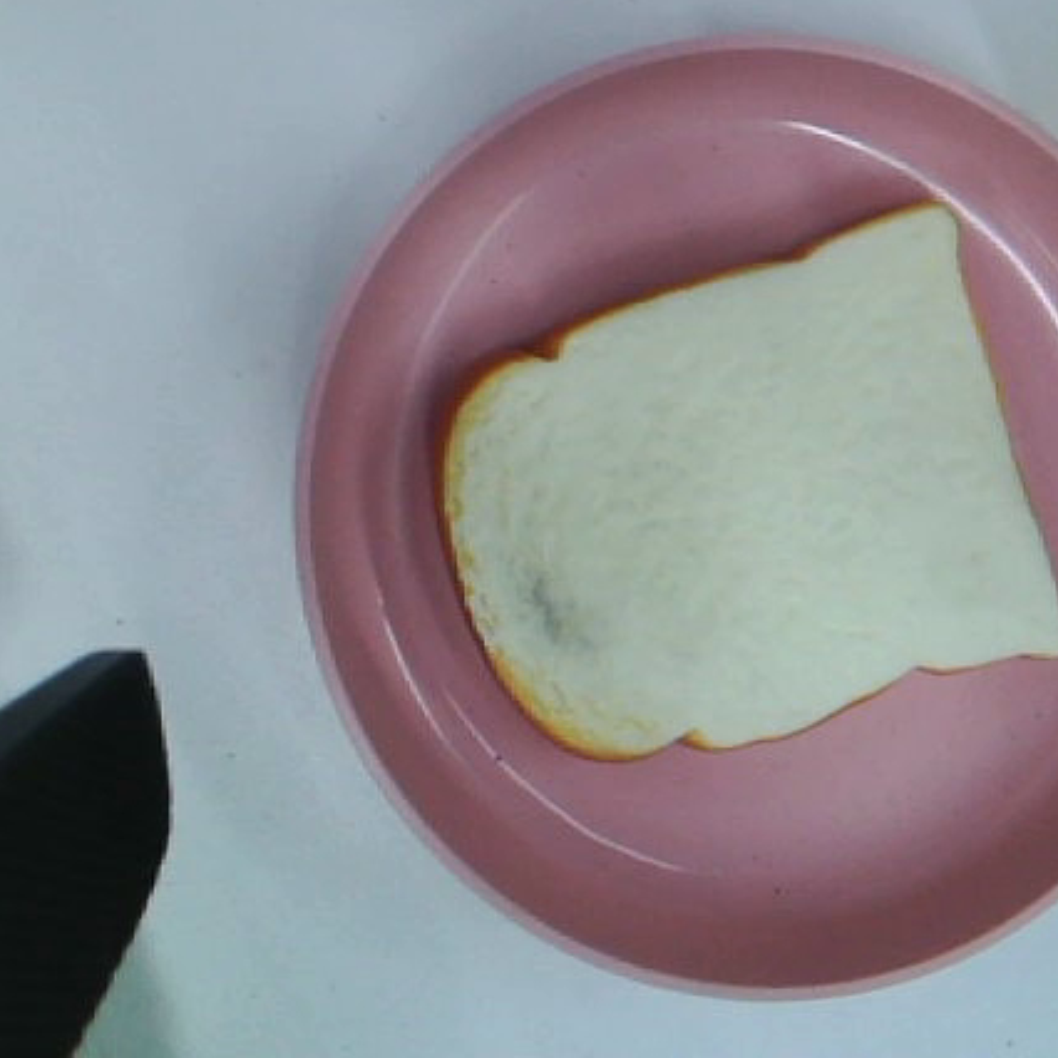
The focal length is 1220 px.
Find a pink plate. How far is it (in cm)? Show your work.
Pixel: (840, 858)
Edges: (523, 920), (992, 102)
Apparent span = sqrt((992 - 523)^2 + (920 - 102)^2) = 943 px
Real span: about 20.7 cm
Distance from the camera = focal length * real span / apparent span = 1220 * 20.7 / 943 = 26.8 cm
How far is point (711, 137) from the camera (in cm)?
29.5
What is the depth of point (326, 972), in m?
0.287
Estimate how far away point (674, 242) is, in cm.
29.6
